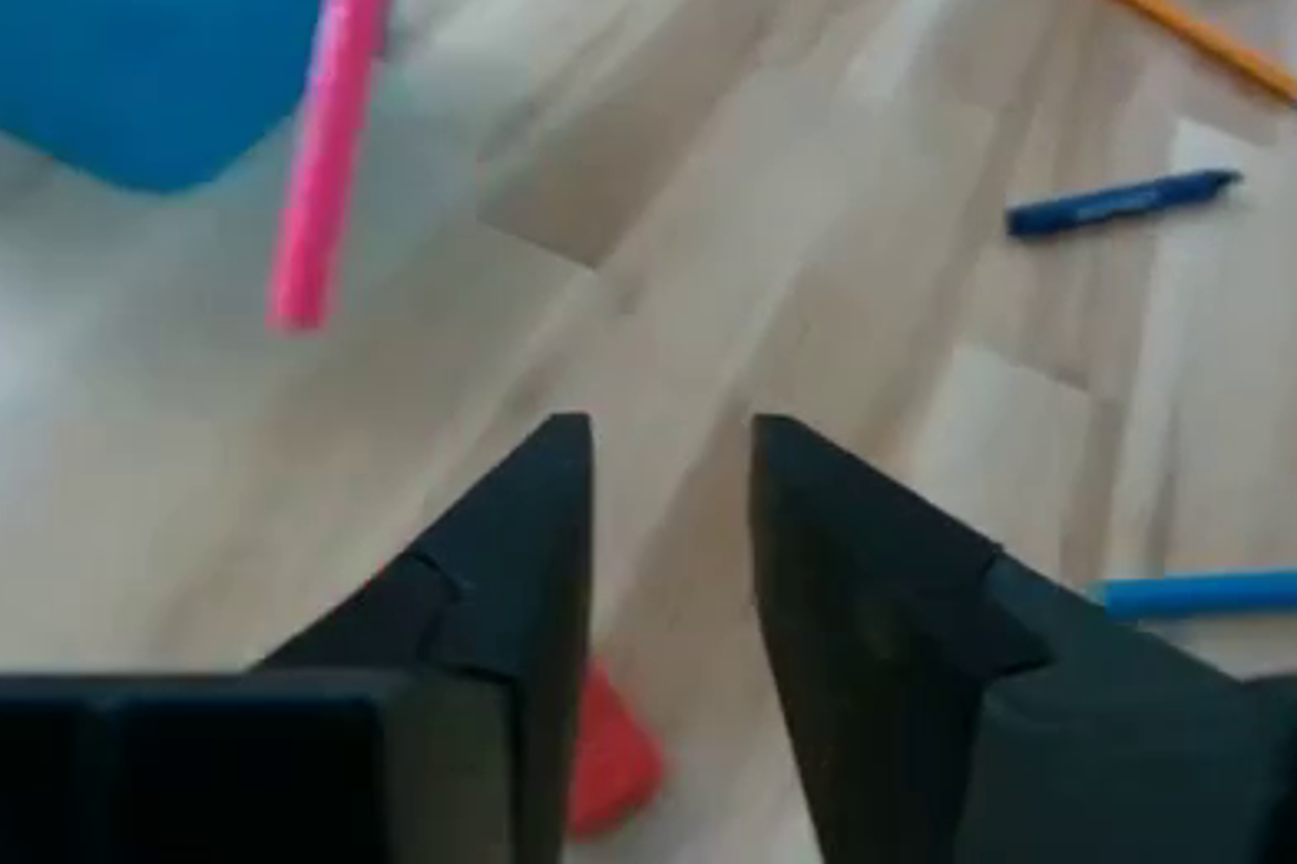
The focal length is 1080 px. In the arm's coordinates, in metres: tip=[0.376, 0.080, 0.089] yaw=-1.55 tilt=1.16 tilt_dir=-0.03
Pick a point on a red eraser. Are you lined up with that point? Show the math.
Red eraser: at (610, 746)
Going straight down, the gripper lands at: (583, 842)
Gap right in the image ≈ 0.004 m
Gap up in the image ≈ 0.015 m
Image right, in the arm's axes = (cos(yaw), sin(yaw)) = (cos(-1.55), sin(-1.55)) = (0.021, -1.000)
Image up, in the arm's axes = (-sin(yaw), cos(yaw)) = (1.000, 0.021)
Move = gap right · image right + gap up · image up = 0.004 · (0.021, -1.000) + 0.015 · (1.000, 0.021) = (0.015, -0.004) m
Goal = tip + move = (0.376, 0.080) + (0.015, -0.004) = (0.391, 0.076) m
Distance to move = √(0.015² + (-0.004)²) = 0.016 m
Lined up (within 0.02 m)? 0.016 < 0.02, so yes
